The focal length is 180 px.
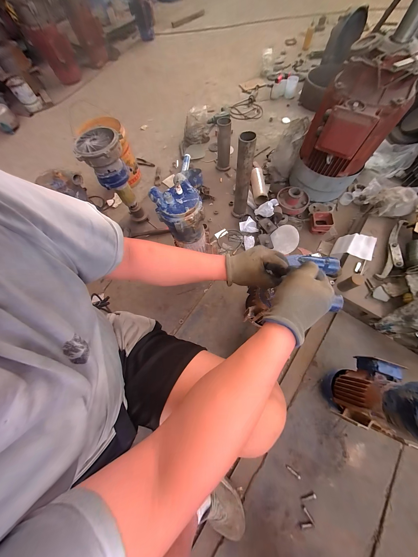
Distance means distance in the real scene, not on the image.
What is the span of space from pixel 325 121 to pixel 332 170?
0.861 ft

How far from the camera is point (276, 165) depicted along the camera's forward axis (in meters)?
1.167

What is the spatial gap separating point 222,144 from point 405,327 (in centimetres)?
138.0

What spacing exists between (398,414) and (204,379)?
0.578 m

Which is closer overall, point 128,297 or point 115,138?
point 115,138

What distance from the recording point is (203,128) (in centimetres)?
141.5

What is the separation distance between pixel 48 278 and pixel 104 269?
121 mm

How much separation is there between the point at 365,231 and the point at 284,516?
133.9cm

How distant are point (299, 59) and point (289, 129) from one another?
1.512 m

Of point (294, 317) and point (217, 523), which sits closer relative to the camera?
point (294, 317)

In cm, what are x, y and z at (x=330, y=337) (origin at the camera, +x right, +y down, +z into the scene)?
(59.4, 29.1, 87.1)

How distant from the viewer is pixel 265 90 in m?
1.596

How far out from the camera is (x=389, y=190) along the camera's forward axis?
0.961m

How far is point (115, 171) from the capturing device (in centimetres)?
86.7

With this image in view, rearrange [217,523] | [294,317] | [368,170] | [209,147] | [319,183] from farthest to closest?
[209,147], [368,170], [319,183], [217,523], [294,317]

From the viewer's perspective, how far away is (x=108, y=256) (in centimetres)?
32.5

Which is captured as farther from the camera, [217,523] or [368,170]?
[368,170]

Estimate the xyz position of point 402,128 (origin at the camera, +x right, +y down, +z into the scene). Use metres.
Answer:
(1.363, -1.055, 1.252)

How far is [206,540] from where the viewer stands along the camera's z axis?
0.627 m

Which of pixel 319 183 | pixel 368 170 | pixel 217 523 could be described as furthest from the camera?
pixel 368 170

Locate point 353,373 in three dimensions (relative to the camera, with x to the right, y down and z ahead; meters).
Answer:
(0.540, 0.355, 0.663)

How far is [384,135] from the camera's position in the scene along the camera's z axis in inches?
31.41

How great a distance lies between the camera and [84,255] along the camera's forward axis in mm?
279
